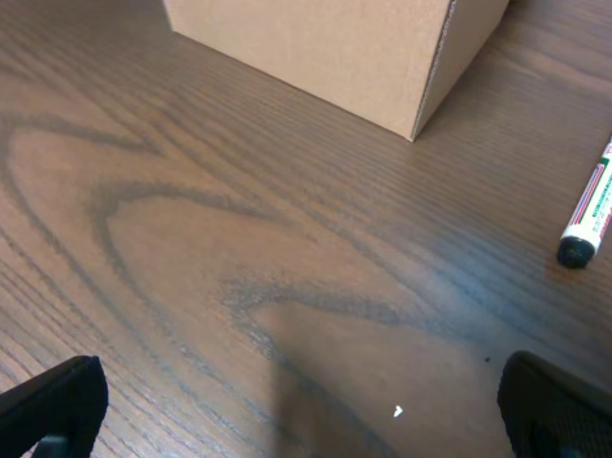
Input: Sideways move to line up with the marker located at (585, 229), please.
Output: The TCP must translate sideways to align with the marker located at (585, 229), by 13 cm to the right.
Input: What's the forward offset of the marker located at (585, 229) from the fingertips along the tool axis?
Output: The approach depth from the fingertips to the marker located at (585, 229) is about 11 cm.
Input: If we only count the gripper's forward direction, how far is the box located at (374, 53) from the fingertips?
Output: The remaining forward travel before the fingers are even with the box located at (374, 53) is 16 cm.
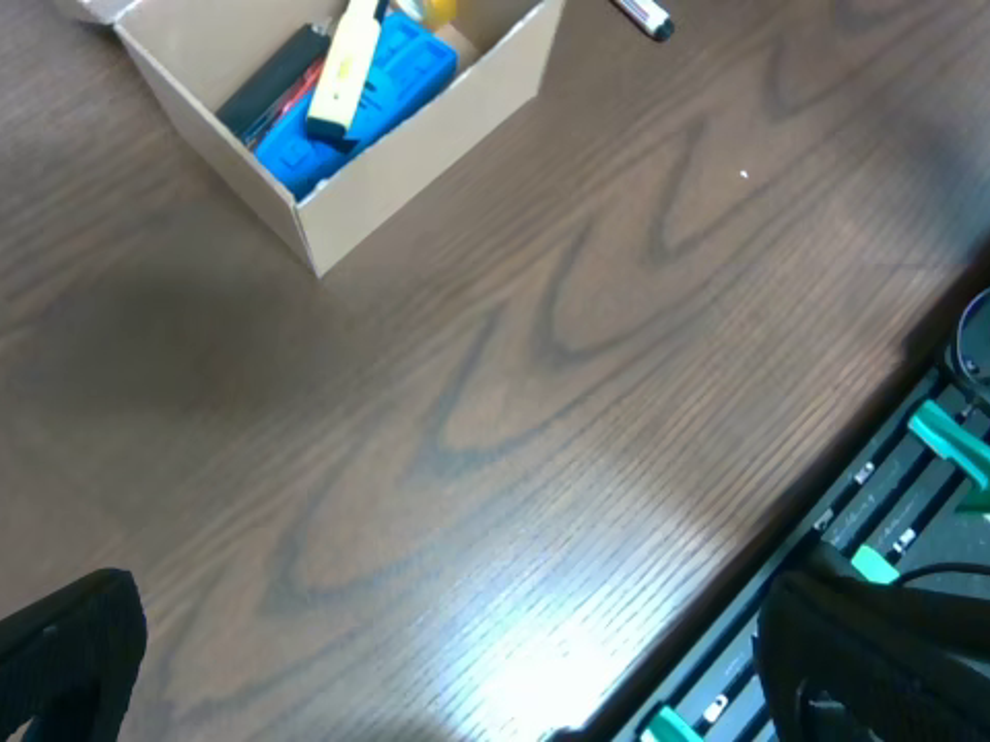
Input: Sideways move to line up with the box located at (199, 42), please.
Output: The TCP must translate sideways to align with the box located at (199, 42), by 14 cm to the left.
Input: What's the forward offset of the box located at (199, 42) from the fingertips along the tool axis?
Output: The approach depth from the fingertips to the box located at (199, 42) is about 35 cm.
